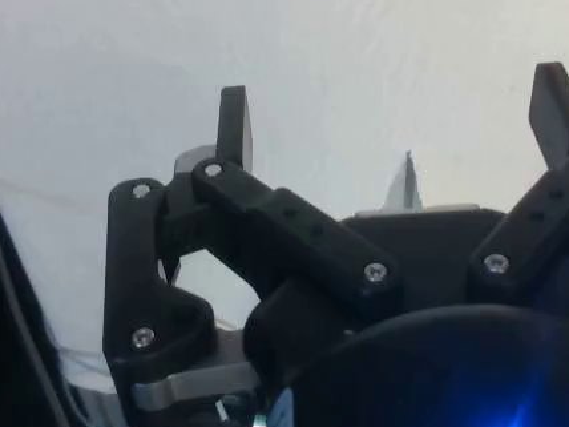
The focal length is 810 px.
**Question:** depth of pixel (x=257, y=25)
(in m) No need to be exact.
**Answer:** 0.61m

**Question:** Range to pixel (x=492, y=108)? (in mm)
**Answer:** 664mm

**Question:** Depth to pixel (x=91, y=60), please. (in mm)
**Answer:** 636mm

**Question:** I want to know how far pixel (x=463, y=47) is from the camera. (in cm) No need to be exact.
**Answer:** 62cm

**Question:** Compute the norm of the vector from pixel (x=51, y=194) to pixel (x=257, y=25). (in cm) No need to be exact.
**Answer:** 26cm

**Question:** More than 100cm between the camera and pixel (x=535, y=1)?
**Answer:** no

